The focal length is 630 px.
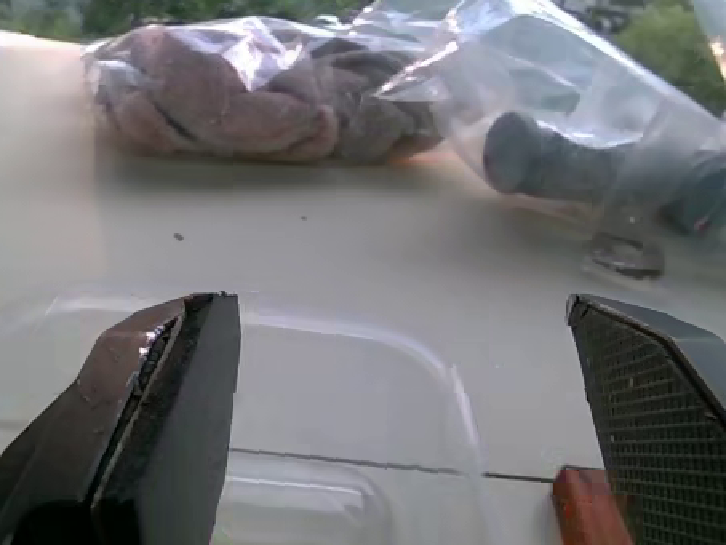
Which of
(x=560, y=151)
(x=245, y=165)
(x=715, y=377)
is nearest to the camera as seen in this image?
(x=715, y=377)

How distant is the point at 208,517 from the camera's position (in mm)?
78

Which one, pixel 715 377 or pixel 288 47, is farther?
pixel 288 47

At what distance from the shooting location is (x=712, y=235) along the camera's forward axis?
0.399 m

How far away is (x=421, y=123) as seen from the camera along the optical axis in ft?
1.330

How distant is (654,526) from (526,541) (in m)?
0.140

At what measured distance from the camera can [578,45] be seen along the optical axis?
0.379m

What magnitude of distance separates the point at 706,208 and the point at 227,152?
29.2 centimetres

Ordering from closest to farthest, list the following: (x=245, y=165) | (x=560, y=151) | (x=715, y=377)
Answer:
1. (x=715, y=377)
2. (x=560, y=151)
3. (x=245, y=165)

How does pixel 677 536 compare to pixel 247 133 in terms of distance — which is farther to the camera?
pixel 247 133

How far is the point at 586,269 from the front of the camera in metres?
0.353

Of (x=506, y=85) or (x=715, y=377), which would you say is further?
(x=506, y=85)

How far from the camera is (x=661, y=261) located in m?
0.375

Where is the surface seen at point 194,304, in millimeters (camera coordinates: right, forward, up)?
(-23, 85, -4)

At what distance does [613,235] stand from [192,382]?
36.5cm

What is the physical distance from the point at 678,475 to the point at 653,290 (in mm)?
303

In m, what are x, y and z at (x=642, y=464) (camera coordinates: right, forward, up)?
(0.035, 0.080, -0.024)

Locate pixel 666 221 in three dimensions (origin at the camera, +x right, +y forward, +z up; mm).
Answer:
(192, 405, 33)

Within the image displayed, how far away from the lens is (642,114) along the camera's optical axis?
0.359m

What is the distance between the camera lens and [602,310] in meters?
0.096

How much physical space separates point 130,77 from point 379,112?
15.5 cm

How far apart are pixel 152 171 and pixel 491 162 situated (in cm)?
19.9

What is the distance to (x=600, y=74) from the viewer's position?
0.371m
